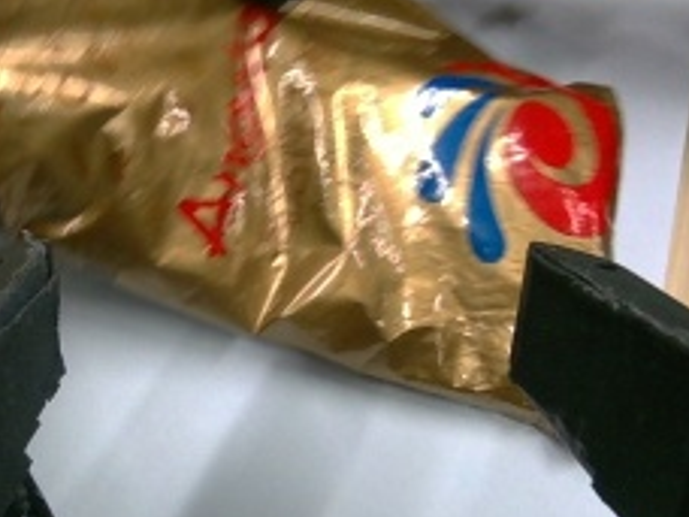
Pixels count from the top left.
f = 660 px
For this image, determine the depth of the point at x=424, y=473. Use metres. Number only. 0.149
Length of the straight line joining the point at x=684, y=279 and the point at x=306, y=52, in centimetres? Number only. 14.6
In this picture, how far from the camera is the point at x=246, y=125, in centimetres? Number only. 12.9
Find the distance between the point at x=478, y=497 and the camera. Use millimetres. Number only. 151
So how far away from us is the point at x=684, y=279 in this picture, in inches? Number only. 8.6
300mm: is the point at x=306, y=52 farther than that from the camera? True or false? false
